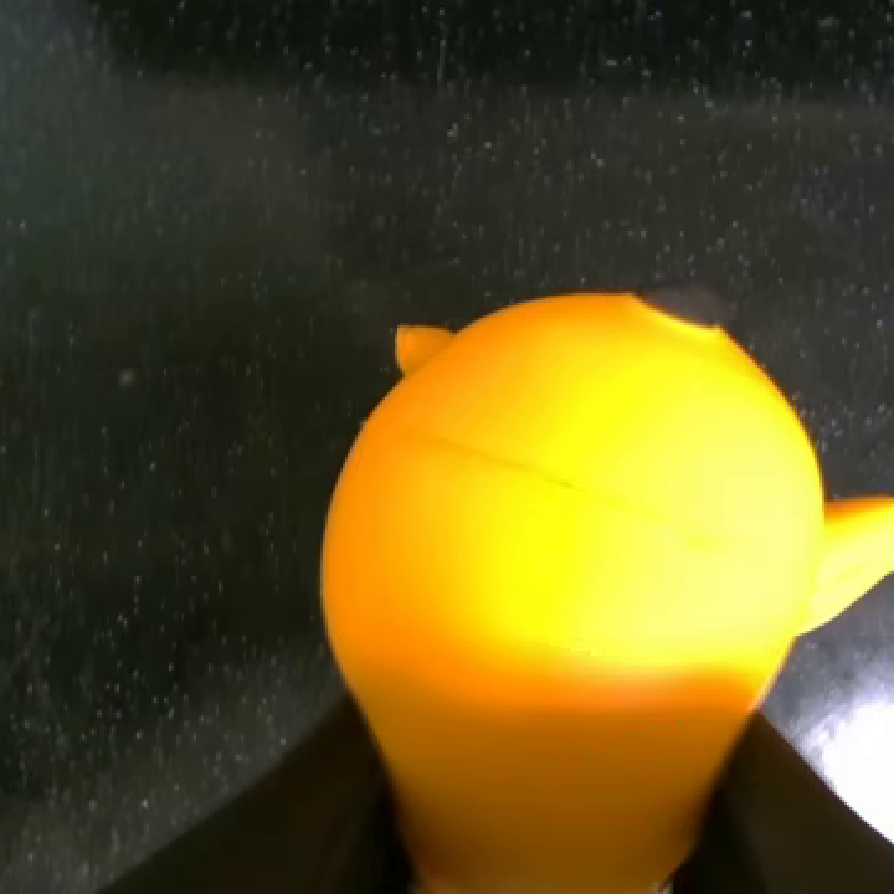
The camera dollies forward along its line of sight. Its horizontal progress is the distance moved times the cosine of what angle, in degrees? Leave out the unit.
79
